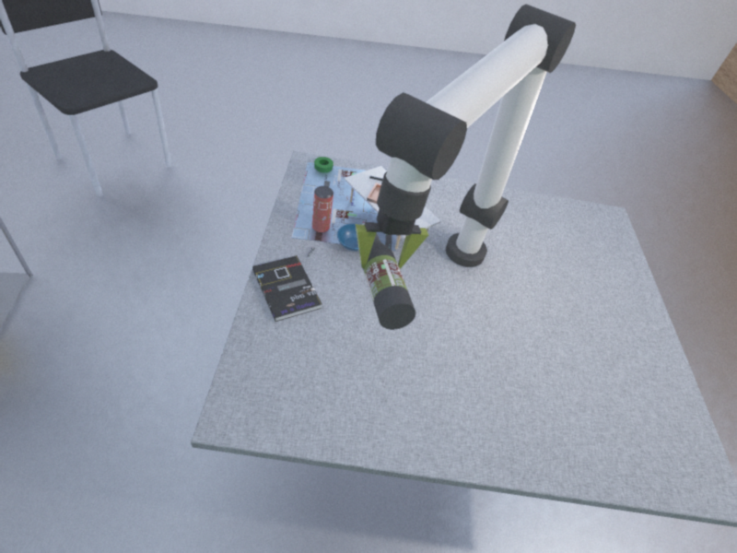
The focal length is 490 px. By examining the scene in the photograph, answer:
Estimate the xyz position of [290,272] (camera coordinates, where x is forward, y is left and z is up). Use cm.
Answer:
(126.5, 20.2, 1.1)

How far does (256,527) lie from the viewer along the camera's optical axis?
58.61 inches

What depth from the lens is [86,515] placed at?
144.7 cm

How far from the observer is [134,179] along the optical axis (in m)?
2.46

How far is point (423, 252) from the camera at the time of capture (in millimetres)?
1405

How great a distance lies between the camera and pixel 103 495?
148.9 centimetres

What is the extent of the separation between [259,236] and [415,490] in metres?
1.33

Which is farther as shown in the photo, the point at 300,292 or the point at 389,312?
the point at 300,292

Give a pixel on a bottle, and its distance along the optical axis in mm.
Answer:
(388, 288), 769 mm

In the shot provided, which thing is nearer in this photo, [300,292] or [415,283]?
[300,292]

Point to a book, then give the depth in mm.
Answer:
[286, 288], 1228 mm

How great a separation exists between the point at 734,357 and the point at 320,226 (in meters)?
2.06

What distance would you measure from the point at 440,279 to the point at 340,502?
0.81 meters

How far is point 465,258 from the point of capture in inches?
53.73

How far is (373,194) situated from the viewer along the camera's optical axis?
1.42 m

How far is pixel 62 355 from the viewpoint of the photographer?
1775mm

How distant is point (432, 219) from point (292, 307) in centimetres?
48.1

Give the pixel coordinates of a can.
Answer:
(322, 208)

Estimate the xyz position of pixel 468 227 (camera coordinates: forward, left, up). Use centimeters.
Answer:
(132.2, -27.2, 13.4)

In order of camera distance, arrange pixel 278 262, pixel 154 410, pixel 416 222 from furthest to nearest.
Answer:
pixel 154 410
pixel 416 222
pixel 278 262
